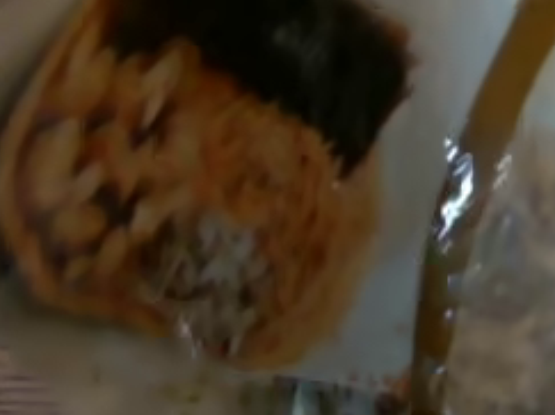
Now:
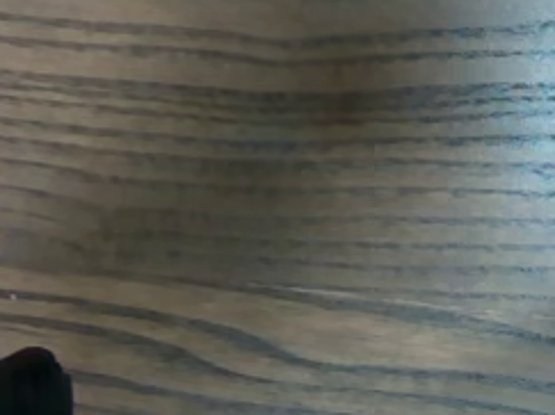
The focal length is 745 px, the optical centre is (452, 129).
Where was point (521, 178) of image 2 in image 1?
out of view
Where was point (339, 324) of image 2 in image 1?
out of view
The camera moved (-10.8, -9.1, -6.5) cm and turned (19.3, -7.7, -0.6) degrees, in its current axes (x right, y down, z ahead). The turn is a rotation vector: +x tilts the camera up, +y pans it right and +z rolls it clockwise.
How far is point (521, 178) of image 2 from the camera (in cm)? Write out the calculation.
In image 1: out of view, so can't triangulate
Estimated depth ≈ 15.0 cm
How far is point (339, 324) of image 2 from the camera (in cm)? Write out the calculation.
In image 1: out of view, so can't triangulate
Estimated depth ≈ 15.1 cm
